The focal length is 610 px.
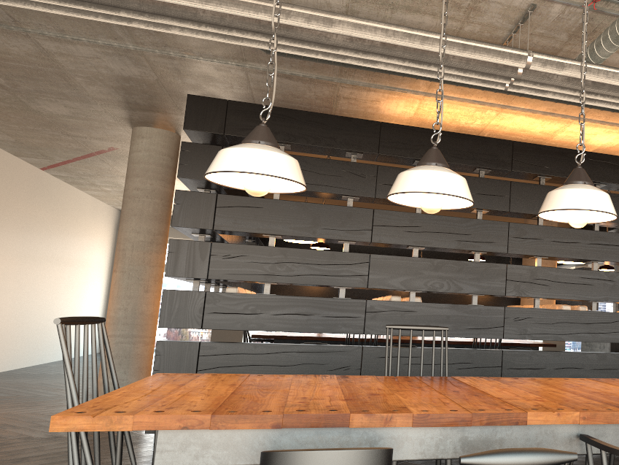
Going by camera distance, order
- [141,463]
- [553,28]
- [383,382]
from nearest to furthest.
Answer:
[383,382] < [553,28] < [141,463]

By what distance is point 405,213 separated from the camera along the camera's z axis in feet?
17.4

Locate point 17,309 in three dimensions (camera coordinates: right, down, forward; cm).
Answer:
(-415, 117, 1124)

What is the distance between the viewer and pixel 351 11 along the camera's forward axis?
14.0 ft

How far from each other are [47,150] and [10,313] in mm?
2676

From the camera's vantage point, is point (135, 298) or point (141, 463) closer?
point (141, 463)

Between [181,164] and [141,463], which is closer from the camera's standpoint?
[141,463]

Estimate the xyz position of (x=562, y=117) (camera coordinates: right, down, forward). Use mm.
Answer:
(2380, -1146, 5548)

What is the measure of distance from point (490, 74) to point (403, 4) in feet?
2.36

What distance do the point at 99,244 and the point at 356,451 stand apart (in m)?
13.6

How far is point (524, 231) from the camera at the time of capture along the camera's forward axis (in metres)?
5.29

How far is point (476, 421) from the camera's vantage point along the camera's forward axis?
1.85m

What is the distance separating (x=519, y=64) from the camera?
12.1 feet

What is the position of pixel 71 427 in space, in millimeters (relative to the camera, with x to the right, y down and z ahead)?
(-576, 506, 1869)

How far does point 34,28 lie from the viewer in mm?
5544

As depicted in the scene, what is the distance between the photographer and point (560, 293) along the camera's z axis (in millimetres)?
5212

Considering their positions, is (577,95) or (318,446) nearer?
(318,446)

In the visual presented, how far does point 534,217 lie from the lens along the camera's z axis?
5433mm

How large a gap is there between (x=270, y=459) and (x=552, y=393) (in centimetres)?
123

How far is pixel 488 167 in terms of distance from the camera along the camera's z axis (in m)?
5.36

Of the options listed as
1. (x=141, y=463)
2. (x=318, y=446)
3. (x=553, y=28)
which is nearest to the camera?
(x=318, y=446)

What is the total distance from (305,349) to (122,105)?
357 cm

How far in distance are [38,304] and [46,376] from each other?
1901 mm
